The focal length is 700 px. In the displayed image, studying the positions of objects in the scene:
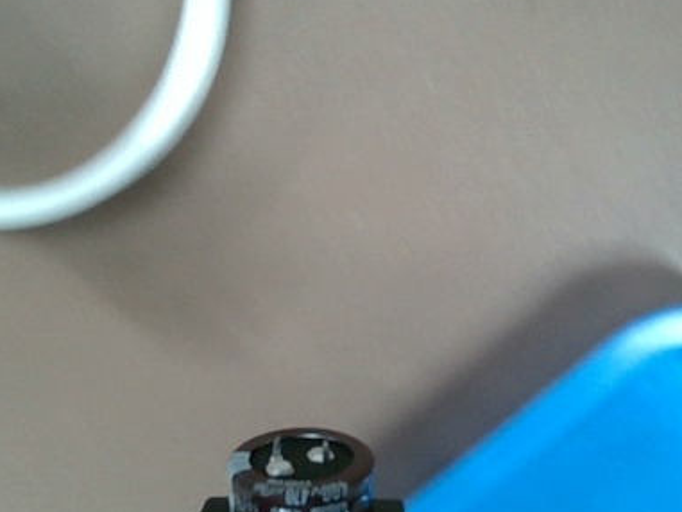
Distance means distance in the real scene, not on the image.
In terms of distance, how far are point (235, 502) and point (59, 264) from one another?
0.148 metres

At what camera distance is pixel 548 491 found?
0.265 m

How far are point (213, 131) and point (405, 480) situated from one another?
15.2cm

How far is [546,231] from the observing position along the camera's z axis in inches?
9.59

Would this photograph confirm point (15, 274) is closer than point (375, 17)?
No

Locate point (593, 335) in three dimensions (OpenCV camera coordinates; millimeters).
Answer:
(93, 29, 252)

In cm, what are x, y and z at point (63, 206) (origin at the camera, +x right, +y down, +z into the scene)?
(-8.9, -1.6, 22.3)

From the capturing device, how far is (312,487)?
131 mm

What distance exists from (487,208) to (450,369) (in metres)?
0.062

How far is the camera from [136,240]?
250 mm

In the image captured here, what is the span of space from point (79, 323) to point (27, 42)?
99 mm

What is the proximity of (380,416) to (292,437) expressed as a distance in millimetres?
118

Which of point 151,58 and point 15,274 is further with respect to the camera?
point 15,274

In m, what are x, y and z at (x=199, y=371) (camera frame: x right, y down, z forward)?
(-0.054, 0.044, 0.262)

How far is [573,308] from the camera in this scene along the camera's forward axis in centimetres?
25.0

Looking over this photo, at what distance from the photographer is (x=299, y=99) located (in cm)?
23.5

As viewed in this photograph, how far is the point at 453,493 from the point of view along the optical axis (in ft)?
0.764

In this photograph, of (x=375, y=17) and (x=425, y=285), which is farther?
(x=425, y=285)

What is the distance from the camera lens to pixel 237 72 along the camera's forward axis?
0.234 m

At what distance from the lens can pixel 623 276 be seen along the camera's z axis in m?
0.247

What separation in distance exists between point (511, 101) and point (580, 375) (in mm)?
93
